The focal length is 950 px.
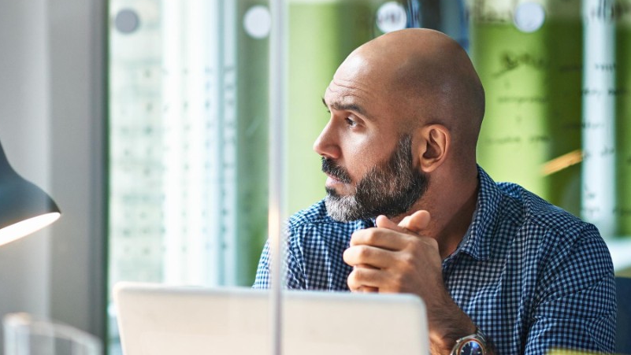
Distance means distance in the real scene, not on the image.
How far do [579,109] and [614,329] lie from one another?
1403 millimetres

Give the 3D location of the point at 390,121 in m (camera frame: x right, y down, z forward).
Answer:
(0.14, -0.11, 1.81)

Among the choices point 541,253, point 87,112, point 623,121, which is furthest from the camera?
point 623,121

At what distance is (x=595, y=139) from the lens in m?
2.92

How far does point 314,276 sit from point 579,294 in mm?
490

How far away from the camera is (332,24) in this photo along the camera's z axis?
304 centimetres

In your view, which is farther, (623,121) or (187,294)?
(623,121)

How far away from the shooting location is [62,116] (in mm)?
1814

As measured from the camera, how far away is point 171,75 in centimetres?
298

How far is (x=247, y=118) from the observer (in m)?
3.02

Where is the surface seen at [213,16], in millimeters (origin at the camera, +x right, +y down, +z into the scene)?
(-339, -535, 3123)

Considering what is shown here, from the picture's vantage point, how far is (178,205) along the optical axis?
298 cm

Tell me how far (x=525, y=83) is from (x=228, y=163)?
952 mm

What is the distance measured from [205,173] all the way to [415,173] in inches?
50.6

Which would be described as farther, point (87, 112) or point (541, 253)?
point (87, 112)

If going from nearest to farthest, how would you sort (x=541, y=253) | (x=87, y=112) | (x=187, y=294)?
(x=187, y=294) → (x=541, y=253) → (x=87, y=112)

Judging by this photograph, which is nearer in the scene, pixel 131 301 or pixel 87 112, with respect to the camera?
pixel 131 301

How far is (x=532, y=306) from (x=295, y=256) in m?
0.46

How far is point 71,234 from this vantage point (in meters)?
1.91

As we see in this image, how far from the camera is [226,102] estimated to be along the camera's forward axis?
118 inches

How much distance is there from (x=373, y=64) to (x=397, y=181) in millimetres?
227

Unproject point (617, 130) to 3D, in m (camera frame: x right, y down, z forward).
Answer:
(0.90, -0.14, 2.91)

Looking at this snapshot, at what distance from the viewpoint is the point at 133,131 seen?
2896 mm
